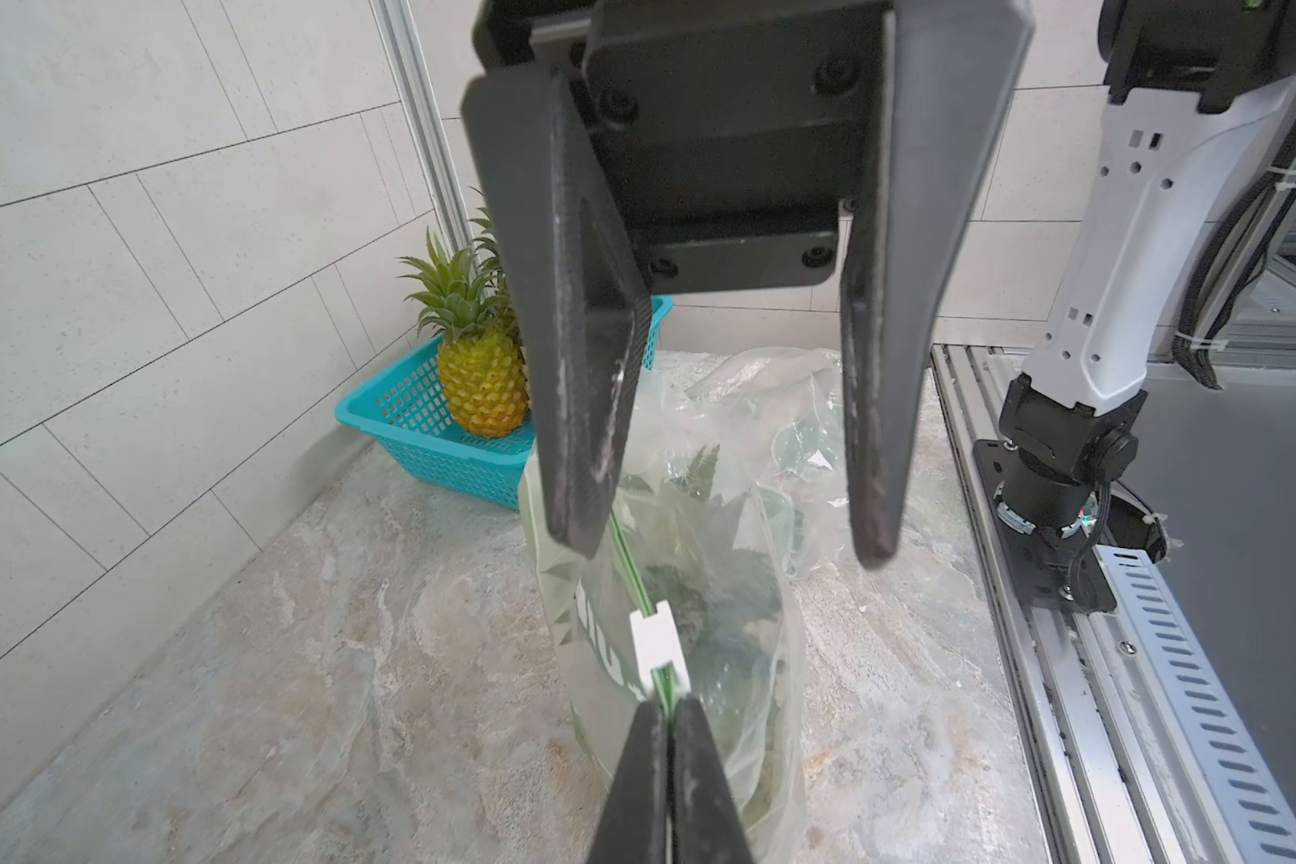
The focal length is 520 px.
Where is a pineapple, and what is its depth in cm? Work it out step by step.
Location: (467, 301)
Edges: (447, 255), (492, 437)
Size in pixels = sqrt((492 - 447)^2 + (437 - 255)^2) = 187 px
True size: about 19.7 cm
Depth = focal length * true size / size in pixels = 520 * 19.7 / 187 = 54.8 cm
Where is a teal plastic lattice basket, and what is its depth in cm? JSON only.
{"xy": [396, 408], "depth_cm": 59.5}
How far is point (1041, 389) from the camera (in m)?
0.411
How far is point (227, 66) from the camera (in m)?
0.491
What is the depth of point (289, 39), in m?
0.541
